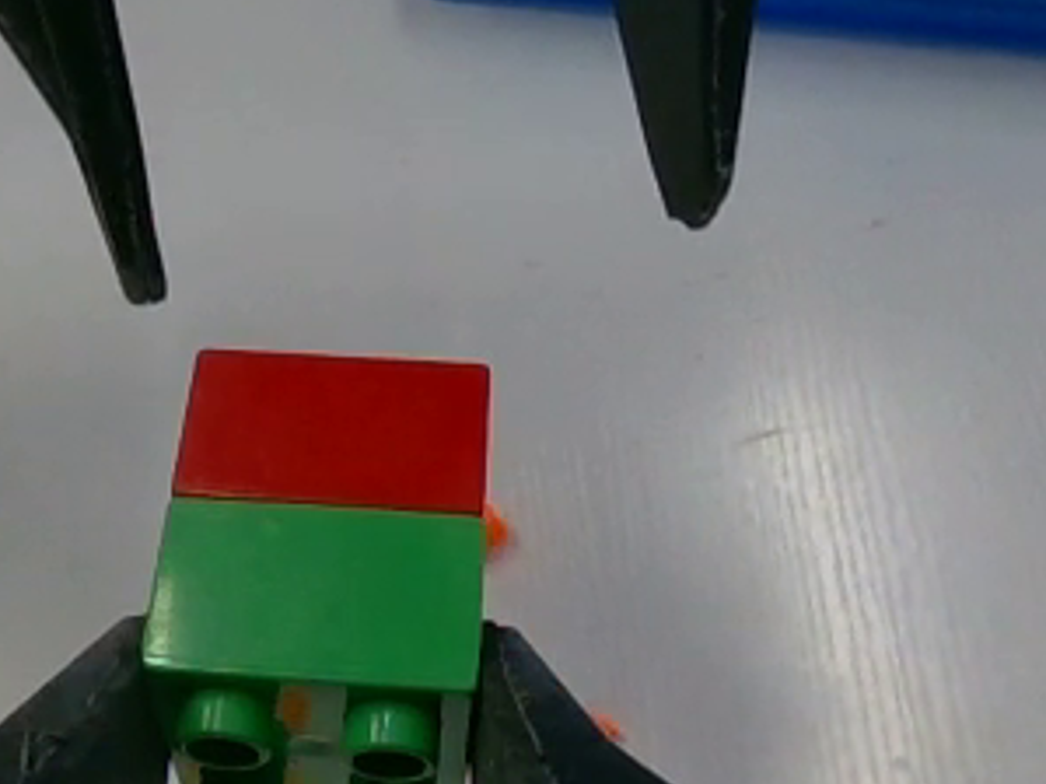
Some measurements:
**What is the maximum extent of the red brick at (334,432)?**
31mm or so.

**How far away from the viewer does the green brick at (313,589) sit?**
Somewhere near 130mm.

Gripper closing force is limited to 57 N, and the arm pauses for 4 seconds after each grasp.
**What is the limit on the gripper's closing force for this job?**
The gripper's closing force is limited to 57 N.

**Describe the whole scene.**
A red toy brick and a green toy brick sit against each other between two dark gripper fingers, above a pale surface. Two more black pointed prongs reach in from the top of the view. Part of something blue shows along the top right edge, and small bits of orange are visible near the bricks.

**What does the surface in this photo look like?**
It is a pale, whitish-grey surface with a faint grain and a shiny patch of reflected light.

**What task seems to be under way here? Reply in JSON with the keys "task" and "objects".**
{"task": "gripping or stacking toy bricks", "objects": ["red brick", "green brick"]}

